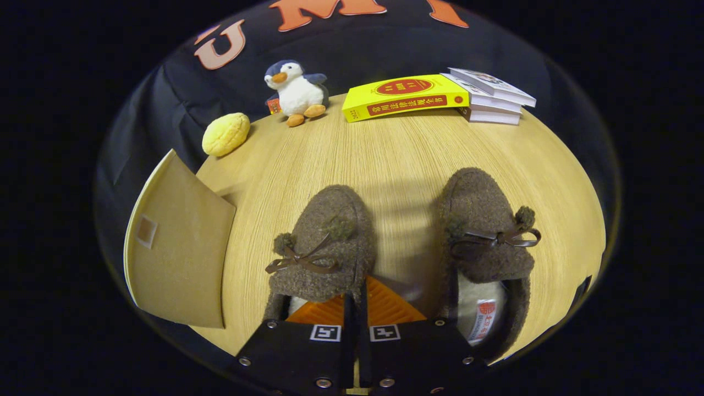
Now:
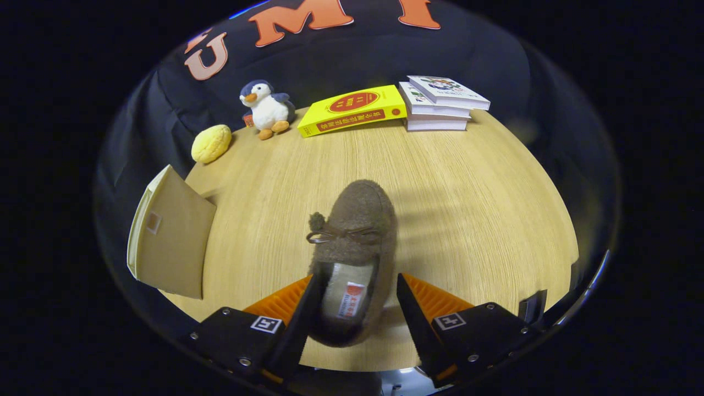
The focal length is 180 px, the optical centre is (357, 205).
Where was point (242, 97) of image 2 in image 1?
[268, 77]
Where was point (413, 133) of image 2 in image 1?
[474, 123]
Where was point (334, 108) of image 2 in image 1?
[383, 91]
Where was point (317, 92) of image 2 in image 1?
[349, 81]
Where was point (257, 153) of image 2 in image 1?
[286, 141]
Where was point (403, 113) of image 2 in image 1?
[466, 102]
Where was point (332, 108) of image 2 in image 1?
[381, 91]
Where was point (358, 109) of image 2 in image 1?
[415, 93]
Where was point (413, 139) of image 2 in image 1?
[479, 130]
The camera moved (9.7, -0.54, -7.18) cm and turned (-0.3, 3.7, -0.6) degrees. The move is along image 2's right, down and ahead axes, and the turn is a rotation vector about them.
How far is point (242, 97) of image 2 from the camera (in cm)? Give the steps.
Match in image 1: (268, 77)
Lens distortion: too large to triangulate
Depth by eye: about 34.2 cm
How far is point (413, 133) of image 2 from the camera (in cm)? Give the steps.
Match in image 1: (474, 123)
Lens distortion: too large to triangulate
Depth by eye: about 35.1 cm
